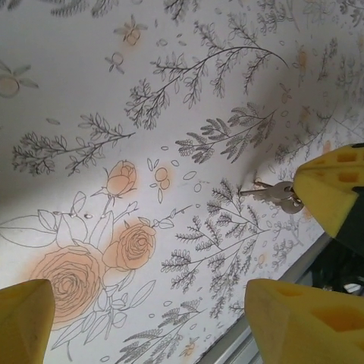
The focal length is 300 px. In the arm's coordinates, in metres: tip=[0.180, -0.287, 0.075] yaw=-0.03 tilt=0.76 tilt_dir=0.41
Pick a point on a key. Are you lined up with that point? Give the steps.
Key: at (275, 190)
Where the gripper would land if lowered straight down: (76, 241)
Error right in the image ≈ 0.133 m
Error up in the image ≈ 0.010 m
Image right, in the arm's axes = (cos(yaw), sin(yaw)) = (cos(-0.03), sin(-0.03)) = (1.000, -0.030)
Image up, in the arm's axes = (-sin(yaw), cos(yaw)) = (0.030, 1.000)
Move = error right * image right + error up * image up = 0.133 * (1.000, -0.030) + 0.010 * (0.030, 1.000) = (0.133, 0.006) m
Target = tip + move = (0.180, -0.287) + (0.133, 0.006) = (0.313, -0.281) m
Length of the move = sqrt(0.133^2 + 0.006^2) = 0.133 m
Lined up (within 0.02 m)? 0.133 >= 0.02, so no
